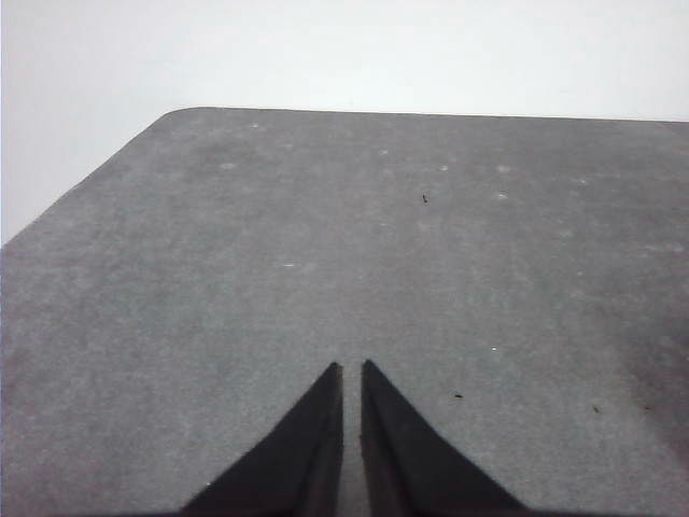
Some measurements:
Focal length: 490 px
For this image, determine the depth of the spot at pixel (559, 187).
19.9 in or so.
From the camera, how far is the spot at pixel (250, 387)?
Somewhere near 10.7 in.
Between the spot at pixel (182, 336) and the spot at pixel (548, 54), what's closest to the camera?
I'd say the spot at pixel (182, 336).
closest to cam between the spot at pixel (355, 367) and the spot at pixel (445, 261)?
The spot at pixel (355, 367) is nearer the lens.
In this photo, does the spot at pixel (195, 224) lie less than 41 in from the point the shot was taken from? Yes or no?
Yes.
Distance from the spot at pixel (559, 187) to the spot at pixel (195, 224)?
Looks like 14.2 in.
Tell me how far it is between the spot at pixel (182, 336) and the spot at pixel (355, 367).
Estimated: 4.4 in.
